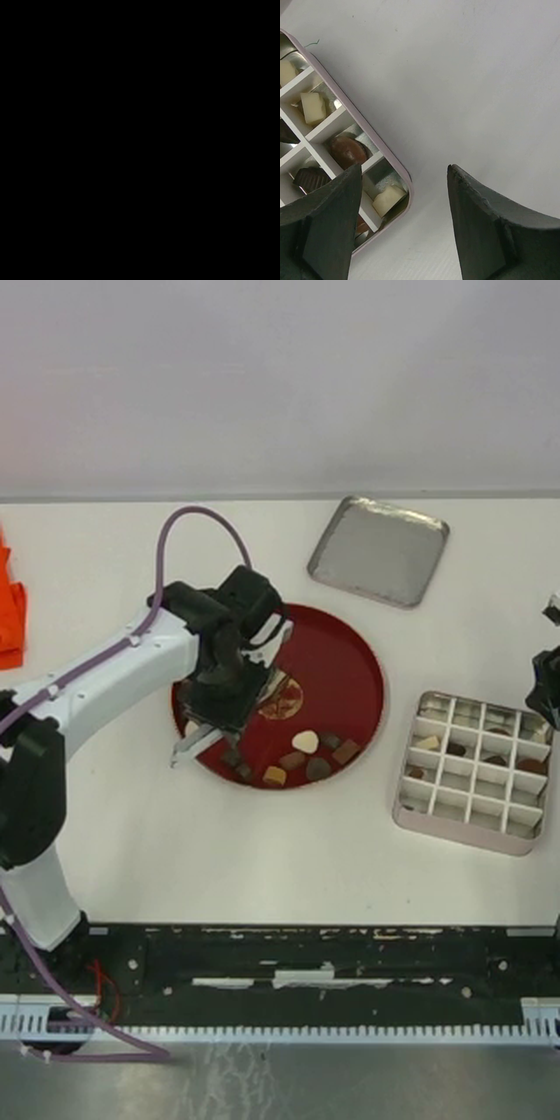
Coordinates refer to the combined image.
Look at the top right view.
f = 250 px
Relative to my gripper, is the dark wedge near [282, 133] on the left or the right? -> Left.
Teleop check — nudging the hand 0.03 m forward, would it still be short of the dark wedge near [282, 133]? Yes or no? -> Yes.
